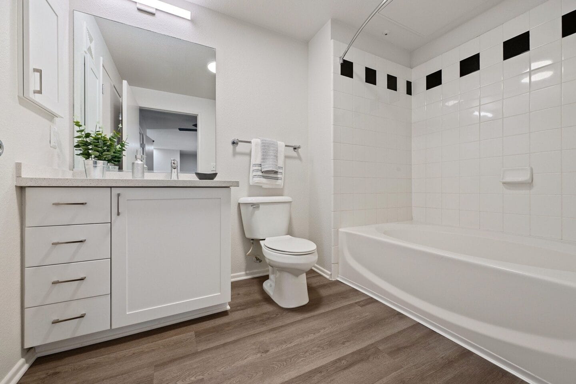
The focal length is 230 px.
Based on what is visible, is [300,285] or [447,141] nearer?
[300,285]

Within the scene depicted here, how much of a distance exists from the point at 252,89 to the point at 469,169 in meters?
2.01

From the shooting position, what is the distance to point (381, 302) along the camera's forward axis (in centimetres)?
158

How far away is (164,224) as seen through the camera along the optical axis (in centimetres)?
121

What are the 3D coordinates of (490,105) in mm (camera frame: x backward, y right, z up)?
(-1873, 1639, 699)

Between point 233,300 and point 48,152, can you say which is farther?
point 233,300

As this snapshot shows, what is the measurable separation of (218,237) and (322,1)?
192cm

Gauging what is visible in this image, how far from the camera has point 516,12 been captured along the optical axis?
5.66 ft

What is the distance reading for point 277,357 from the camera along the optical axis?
1066mm

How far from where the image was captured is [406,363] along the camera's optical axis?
1.03 metres

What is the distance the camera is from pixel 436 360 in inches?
41.1

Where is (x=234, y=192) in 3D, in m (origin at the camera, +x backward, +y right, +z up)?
(-1.95, -0.45, 0.00)

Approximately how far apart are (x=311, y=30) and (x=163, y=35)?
4.09 ft

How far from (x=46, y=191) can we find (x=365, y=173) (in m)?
2.11

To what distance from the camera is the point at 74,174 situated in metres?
1.43

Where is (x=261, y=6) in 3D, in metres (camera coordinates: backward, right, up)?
(-1.83, -0.21, 1.47)

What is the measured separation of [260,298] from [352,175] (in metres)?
1.27

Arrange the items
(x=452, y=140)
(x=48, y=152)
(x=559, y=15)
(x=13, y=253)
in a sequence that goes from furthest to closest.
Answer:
(x=452, y=140) > (x=559, y=15) > (x=48, y=152) > (x=13, y=253)

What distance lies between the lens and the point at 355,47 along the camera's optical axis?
209 centimetres

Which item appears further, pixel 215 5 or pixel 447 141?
pixel 447 141

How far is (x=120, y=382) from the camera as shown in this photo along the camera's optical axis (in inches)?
36.3

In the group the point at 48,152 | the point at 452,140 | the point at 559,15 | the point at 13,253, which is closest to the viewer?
the point at 13,253

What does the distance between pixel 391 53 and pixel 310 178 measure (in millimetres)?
1508
